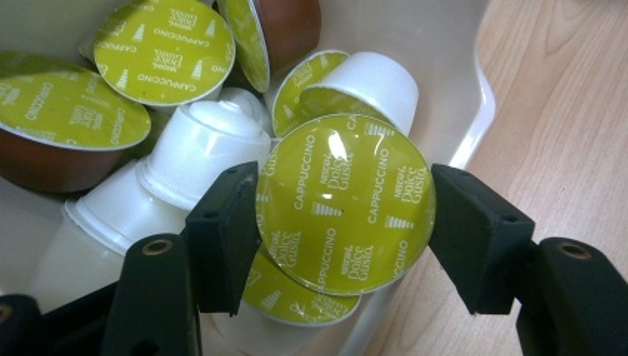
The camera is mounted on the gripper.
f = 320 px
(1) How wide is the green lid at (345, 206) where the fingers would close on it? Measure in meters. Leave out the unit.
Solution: 0.046
